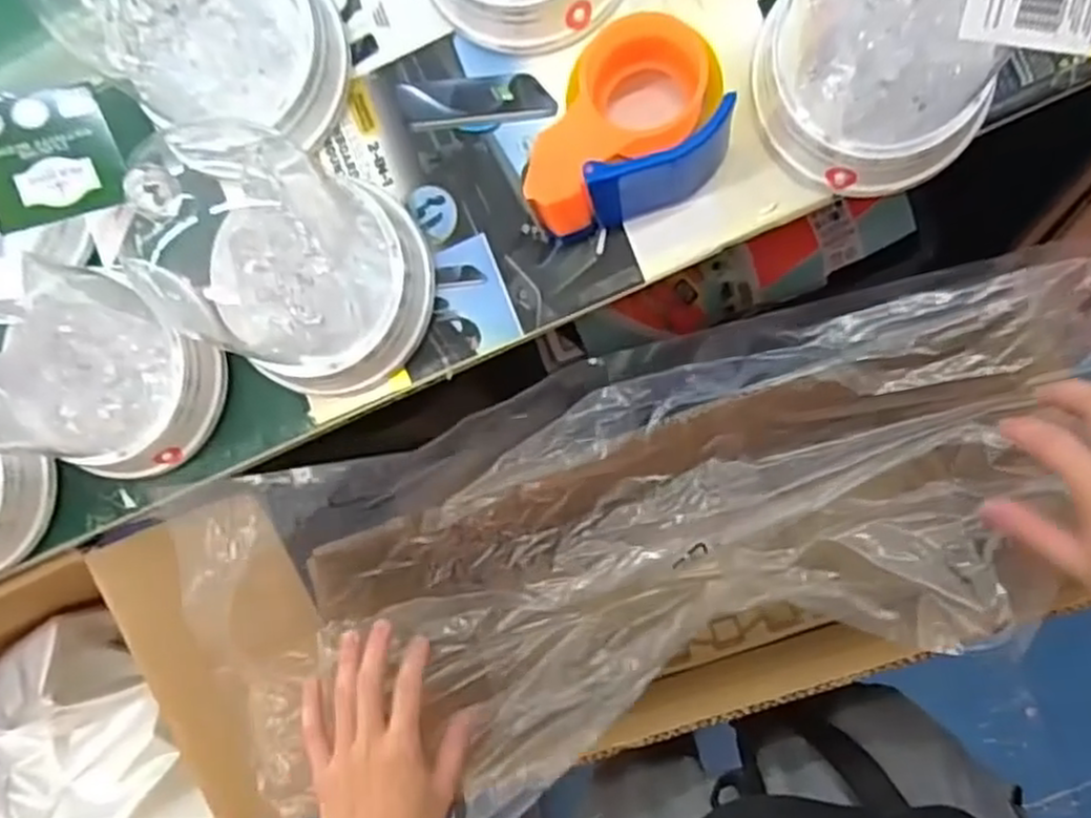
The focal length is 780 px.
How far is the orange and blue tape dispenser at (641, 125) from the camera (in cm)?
51.5
